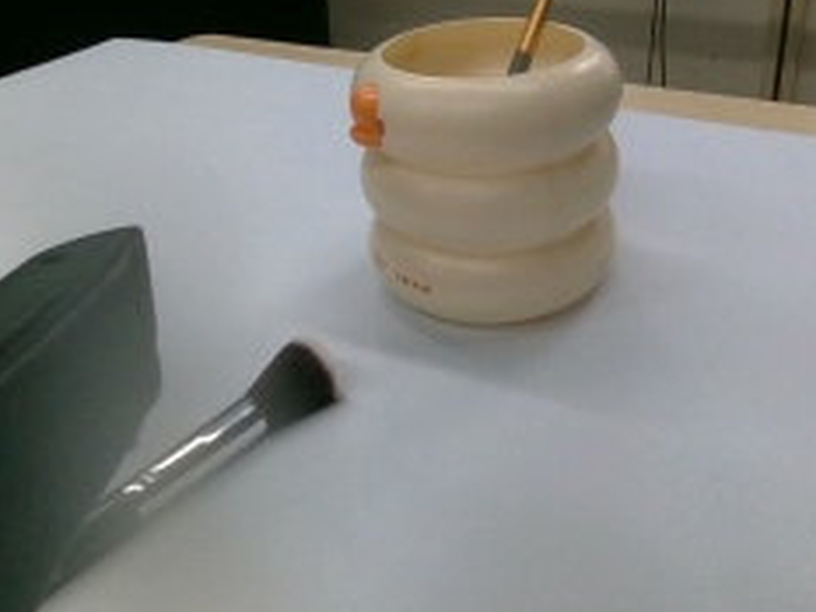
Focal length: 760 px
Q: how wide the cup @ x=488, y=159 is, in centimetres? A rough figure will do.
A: About 10 centimetres, judging by the image.
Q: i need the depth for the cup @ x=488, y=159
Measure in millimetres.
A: It's 255 millimetres away.
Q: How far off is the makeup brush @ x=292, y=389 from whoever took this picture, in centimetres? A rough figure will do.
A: It's roughly 25 centimetres from the lens.
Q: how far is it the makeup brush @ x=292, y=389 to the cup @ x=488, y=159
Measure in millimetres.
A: Around 101 millimetres.
